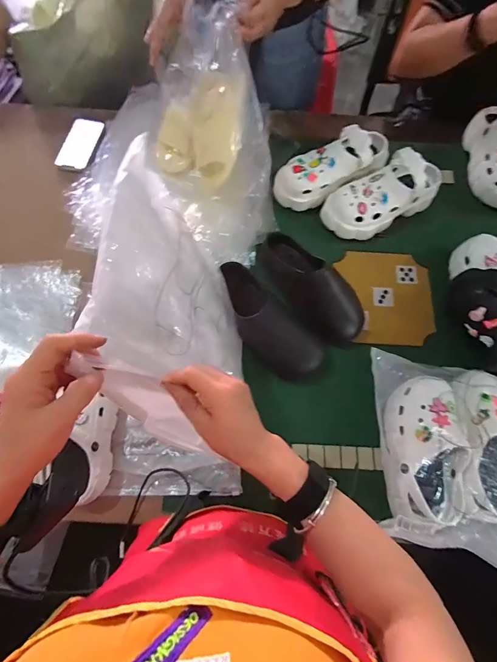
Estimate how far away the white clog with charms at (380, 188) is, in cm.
73.3
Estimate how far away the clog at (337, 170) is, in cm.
74.9
